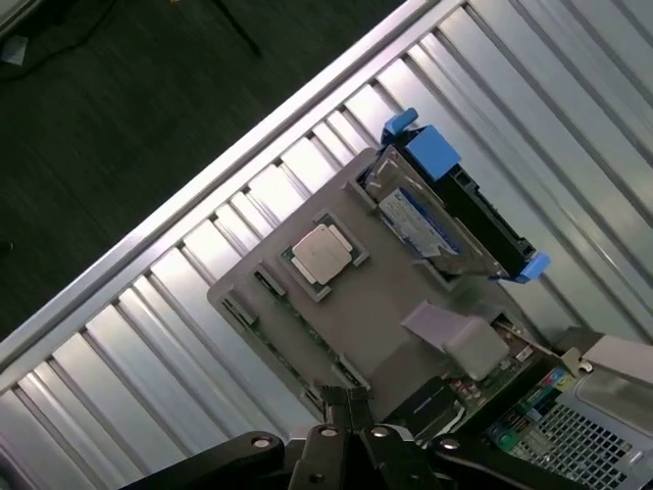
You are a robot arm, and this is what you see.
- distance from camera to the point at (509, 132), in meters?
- 0.388m
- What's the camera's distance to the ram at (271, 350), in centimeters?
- 35.7cm
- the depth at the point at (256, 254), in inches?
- 14.5in
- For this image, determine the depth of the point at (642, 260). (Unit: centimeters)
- 38.8cm
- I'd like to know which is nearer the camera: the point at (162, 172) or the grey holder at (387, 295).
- The grey holder at (387, 295)
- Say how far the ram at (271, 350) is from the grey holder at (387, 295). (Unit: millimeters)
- 115mm
